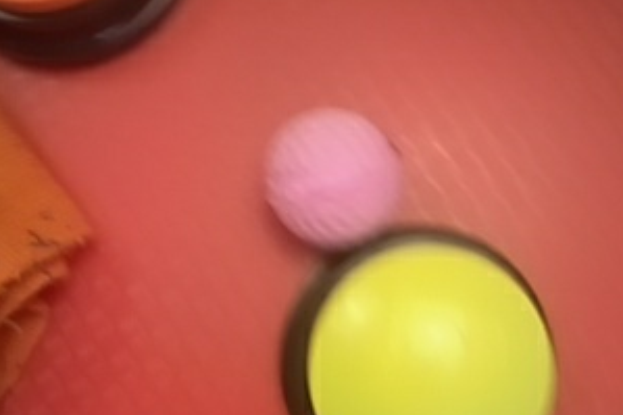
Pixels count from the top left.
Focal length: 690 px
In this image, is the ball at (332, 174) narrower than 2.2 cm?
nope

